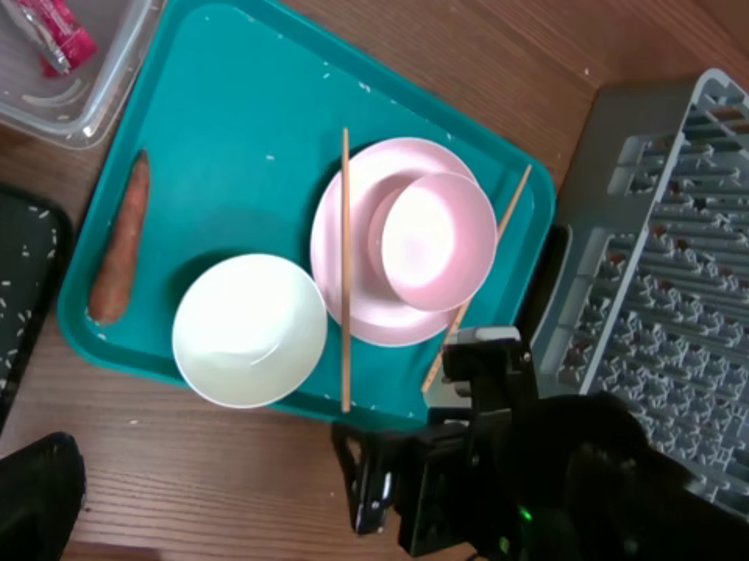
how far ahead of the gripper tips is the white bowl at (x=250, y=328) along its axis
Use inches.
Answer: 11.0 inches
how far left-right is the pinkish plate at (x=398, y=161) relative to the hand
Use inches.
Answer: right: 2.5 inches
Based on this wrist cam shot, is the chopstick at (x=461, y=310) left of where the TCP is now? Reply YES or NO.
Answer: NO
In 3D, how far are the fingertips from the teal tray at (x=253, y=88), in inches?
Answer: 14.1 inches
